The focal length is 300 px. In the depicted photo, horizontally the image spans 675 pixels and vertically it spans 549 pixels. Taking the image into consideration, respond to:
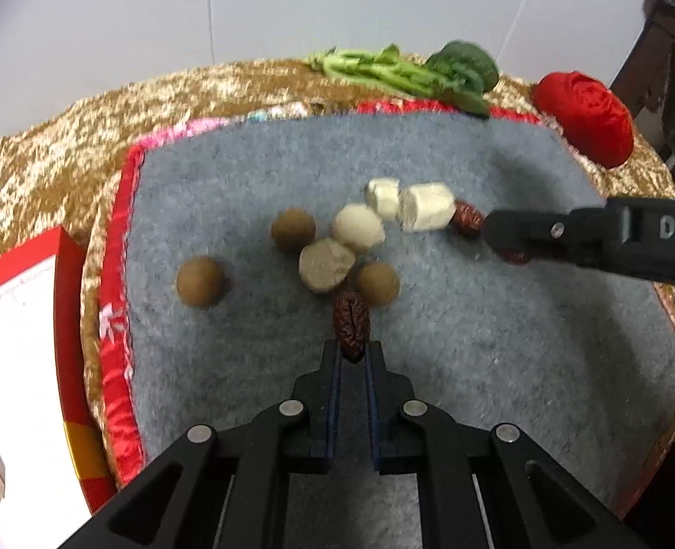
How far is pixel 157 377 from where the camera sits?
112mm

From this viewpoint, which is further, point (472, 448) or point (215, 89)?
point (215, 89)

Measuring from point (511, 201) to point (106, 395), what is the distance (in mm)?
281

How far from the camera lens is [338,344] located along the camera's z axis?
0.116 metres

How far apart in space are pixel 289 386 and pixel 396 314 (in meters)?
0.064

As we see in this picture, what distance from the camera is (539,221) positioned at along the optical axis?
0.102m

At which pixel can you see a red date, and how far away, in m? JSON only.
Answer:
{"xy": [350, 326], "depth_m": 0.123}

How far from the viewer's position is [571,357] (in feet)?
0.466

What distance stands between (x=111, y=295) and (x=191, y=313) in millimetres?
47

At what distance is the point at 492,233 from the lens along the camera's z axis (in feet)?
0.410

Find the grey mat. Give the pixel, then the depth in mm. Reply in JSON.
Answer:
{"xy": [503, 331], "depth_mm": 151}

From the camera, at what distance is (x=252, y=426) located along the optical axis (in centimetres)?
7.2

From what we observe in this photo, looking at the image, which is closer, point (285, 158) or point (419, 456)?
point (419, 456)

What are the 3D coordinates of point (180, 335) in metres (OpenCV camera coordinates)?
(-0.073, 0.028, 0.125)

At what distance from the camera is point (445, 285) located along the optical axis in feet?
0.533

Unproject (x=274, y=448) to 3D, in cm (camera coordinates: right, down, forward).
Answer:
(-1.6, 4.3, 6.5)

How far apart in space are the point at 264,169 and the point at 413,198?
90 mm

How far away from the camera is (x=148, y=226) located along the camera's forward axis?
0.144m

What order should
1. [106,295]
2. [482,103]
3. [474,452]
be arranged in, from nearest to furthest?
[474,452]
[106,295]
[482,103]
